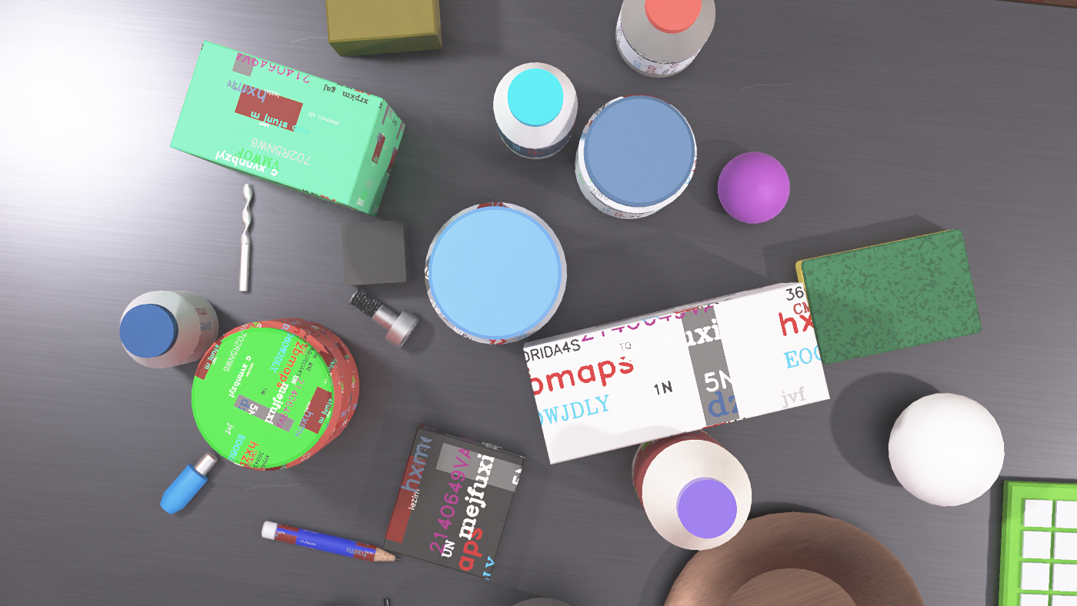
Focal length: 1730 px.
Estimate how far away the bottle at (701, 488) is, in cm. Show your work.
Real size ≈ 5.8 cm
Opposite edges: (641, 503), (748, 478)
Size in the image = √((748 − 641)² + (503 − 478)²) = 110 px
Depth = focal length × real size ÷ size in the image = 1730 × 5.8 ÷ 110 = 91.2 cm
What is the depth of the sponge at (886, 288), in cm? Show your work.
Real size ≈ 6.3 cm
Opposite edges: (877, 245), (899, 348)
Size in the image = √((899 − 877)² + (348 − 245)²) = 105 px
Depth = focal length × real size ÷ size in the image = 1730 × 6.3 ÷ 105 = 103.8 cm
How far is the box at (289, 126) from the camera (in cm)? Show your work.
Real size ≈ 5.9 cm
Opposite edges: (272, 182), (307, 74)
Size in the image = √((307 − 272)² + (182 − 74)²) = 114 px
Depth = focal length × real size ÷ size in the image = 1730 × 5.9 ÷ 114 = 89.5 cm
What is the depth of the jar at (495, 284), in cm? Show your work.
Real size ≈ 7.8 cm
Opposite edges: (495, 202), (495, 344)
Size in the image = 344 − 202 = 142 px
Depth = focal length × real size ÷ size in the image = 1730 × 7.8 ÷ 142 = 95.0 cm
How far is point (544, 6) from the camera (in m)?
1.052
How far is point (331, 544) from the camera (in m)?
1.045
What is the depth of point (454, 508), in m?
1.029
